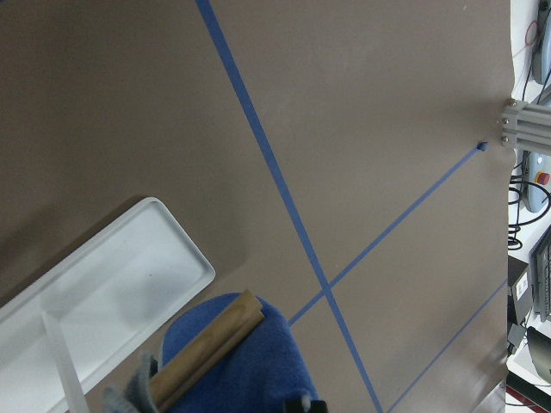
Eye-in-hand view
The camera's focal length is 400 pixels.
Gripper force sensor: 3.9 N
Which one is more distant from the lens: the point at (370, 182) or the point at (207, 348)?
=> the point at (370, 182)
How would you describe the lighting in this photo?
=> The lighting is fairly dim, with soft shadows on the table.
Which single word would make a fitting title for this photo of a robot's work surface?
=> Workspace
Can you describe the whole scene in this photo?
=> A tilted view looks down on a brownish table marked with crossing blue lines. A white tray, a blue cloth and a tan wooden piece are at the lower left. Cables and equipment are visible beyond the table's edge on the right.
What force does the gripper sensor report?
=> 3.9 N
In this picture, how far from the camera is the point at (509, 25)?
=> around 53 cm
